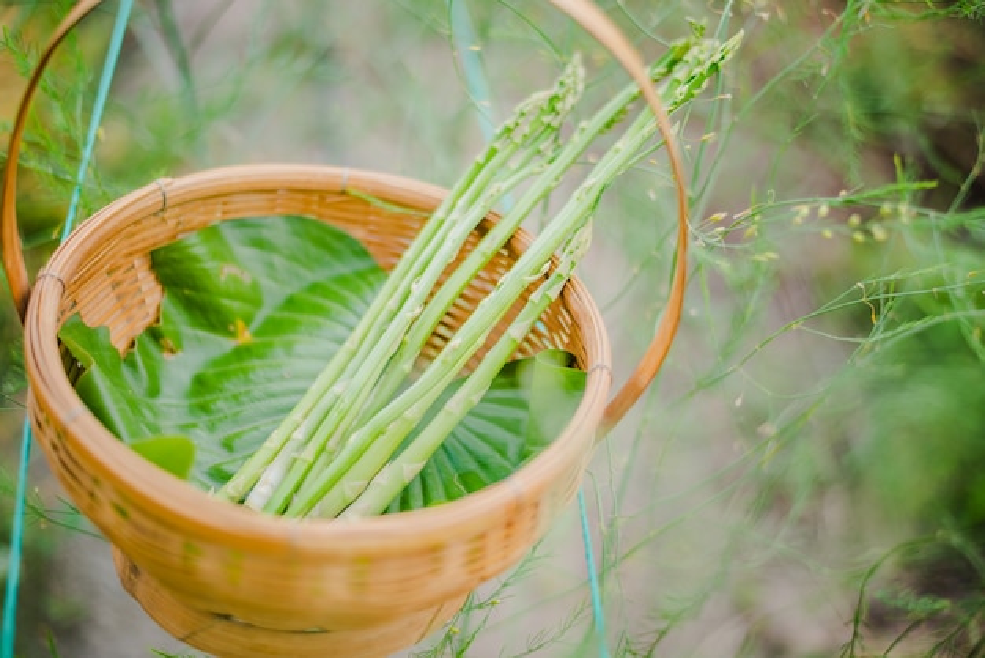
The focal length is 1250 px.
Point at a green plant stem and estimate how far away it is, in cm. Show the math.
Position in the image: (408, 274)
Edge pixels: (238, 498), (575, 63)
Span in the image = √((575 − 238)² + (498 − 63)²) = 550 px
Physical span ≈ 24.5 cm
Distance = focal length × physical span ÷ span in the image = 1250 × 24.5 ÷ 550 = 55.7 cm
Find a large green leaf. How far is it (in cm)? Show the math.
Position in the image: (279, 350)
Edge pixels: (71, 321), (571, 411)
Span in the image = √((571 − 71)² + (411 − 321)²) = 508 px
Physical span ≈ 22.9 cm
Distance = focal length × physical span ÷ span in the image = 1250 × 22.9 ÷ 508 = 56.3 cm
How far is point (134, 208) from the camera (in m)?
0.531
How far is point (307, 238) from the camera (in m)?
0.598
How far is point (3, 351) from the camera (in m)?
0.698
